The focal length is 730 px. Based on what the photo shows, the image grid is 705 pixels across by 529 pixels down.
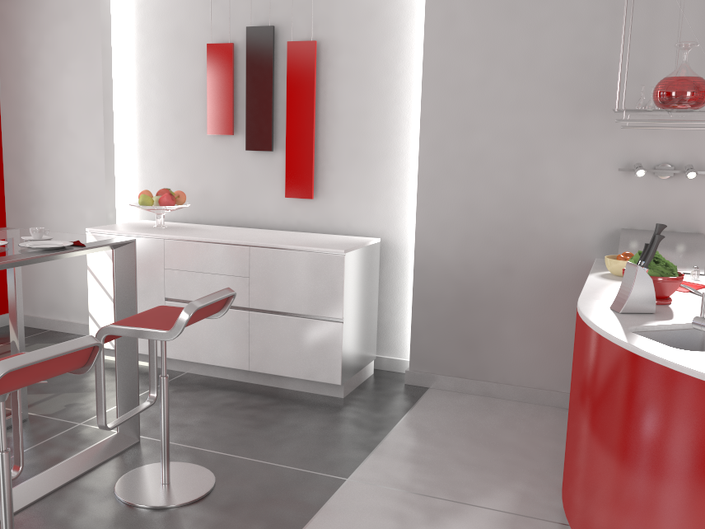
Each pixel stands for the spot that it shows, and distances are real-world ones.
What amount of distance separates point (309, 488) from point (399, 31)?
9.10 ft

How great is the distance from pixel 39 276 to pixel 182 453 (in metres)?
2.74

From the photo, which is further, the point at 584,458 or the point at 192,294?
the point at 192,294

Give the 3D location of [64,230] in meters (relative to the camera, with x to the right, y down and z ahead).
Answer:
(-2.13, -0.25, 5.38)

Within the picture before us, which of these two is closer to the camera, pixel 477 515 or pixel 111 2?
pixel 477 515

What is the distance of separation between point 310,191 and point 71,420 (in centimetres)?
202

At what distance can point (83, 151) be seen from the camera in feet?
17.1

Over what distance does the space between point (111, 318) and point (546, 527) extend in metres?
3.06

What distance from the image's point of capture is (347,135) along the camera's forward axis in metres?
4.69

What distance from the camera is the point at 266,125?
4826 millimetres

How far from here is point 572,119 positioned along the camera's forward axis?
13.1 feet

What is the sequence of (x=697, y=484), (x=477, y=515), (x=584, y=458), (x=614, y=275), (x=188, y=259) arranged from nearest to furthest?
(x=697, y=484)
(x=584, y=458)
(x=477, y=515)
(x=614, y=275)
(x=188, y=259)

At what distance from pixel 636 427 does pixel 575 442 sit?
478 mm

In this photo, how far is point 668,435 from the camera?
2099mm

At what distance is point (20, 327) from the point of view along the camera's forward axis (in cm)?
369

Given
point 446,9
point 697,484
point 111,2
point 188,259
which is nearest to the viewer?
point 697,484

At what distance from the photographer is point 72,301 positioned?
5451 millimetres

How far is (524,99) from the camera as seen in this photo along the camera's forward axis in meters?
4.06

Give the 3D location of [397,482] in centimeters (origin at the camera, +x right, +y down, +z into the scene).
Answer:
(20, 96, 321)

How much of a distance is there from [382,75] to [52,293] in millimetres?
2987

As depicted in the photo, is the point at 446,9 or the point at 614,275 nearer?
the point at 614,275

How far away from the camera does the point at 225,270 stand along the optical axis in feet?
14.3

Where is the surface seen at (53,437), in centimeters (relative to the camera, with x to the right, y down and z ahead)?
(-147, 85, 357)
